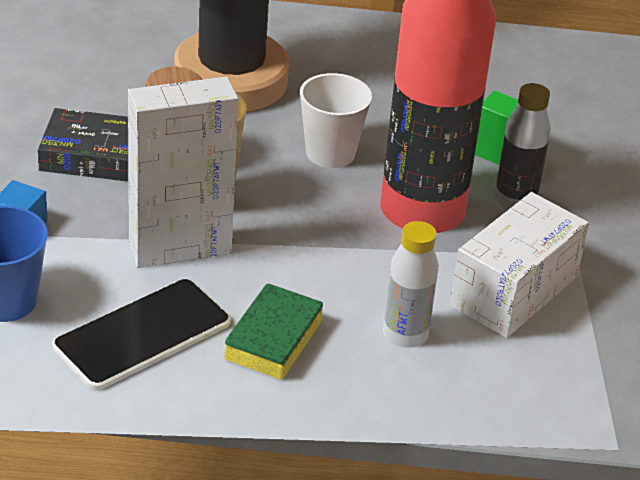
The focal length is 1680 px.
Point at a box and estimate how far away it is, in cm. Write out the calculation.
Pixel: (181, 170)
Edge pixels: (129, 172), (234, 172)
Apparent size = 234 - 129 = 105 px
Real size ≈ 9.8 cm
Distance = focal length × real size / apparent size = 1680 × 9.8 / 105 = 156.8 cm
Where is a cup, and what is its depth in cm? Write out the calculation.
Pixel: (333, 117)
Edge pixels: (336, 74), (336, 167)
Apparent size = 167 - 74 = 93 px
Real size ≈ 9.7 cm
Distance = focal length × real size / apparent size = 1680 × 9.7 / 93 = 175.2 cm
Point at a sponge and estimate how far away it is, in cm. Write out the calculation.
Pixel: (273, 331)
Edge pixels: (246, 312), (301, 349)
Apparent size = √((301 - 246)² + (349 - 312)²) = 66 px
Real size ≈ 6.2 cm
Distance = focal length × real size / apparent size = 1680 × 6.2 / 66 = 157.8 cm
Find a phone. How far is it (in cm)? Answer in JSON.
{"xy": [140, 333], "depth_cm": 152.8}
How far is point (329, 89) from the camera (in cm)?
175.8
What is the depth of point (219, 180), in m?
1.57
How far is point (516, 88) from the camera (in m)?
1.89
